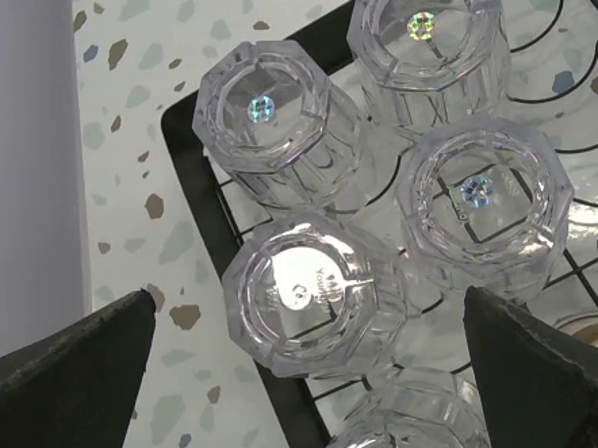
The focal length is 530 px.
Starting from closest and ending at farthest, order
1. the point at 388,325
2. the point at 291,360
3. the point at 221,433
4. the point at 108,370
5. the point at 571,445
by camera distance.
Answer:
the point at 571,445 → the point at 108,370 → the point at 291,360 → the point at 388,325 → the point at 221,433

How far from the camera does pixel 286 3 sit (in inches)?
14.91

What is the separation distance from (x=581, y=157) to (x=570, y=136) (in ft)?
0.048

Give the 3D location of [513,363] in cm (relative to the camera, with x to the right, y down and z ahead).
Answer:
(4.4, 2.8, 10.5)

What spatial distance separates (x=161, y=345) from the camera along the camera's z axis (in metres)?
0.361

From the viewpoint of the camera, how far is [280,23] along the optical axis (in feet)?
1.237

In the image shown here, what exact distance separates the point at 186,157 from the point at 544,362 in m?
0.261

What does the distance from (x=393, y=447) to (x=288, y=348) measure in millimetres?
54

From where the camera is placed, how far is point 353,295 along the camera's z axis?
21.2 centimetres

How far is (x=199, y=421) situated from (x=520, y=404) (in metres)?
0.278

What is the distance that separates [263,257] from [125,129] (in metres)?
0.232

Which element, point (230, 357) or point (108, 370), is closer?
point (108, 370)

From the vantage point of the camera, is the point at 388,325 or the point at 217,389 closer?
the point at 388,325

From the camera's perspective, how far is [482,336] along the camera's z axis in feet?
0.415

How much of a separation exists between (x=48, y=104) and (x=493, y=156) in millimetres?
368

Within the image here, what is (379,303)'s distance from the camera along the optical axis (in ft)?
0.710

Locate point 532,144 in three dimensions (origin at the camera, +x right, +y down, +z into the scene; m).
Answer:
(0.092, -0.031, 0.200)

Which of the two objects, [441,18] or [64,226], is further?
[64,226]

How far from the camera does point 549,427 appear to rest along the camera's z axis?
0.087m

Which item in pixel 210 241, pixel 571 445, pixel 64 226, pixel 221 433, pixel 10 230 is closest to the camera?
pixel 571 445

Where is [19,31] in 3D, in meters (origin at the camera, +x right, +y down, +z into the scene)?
(-0.222, -0.153, 0.429)

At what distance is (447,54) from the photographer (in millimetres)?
219

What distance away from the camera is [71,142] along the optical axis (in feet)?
1.408
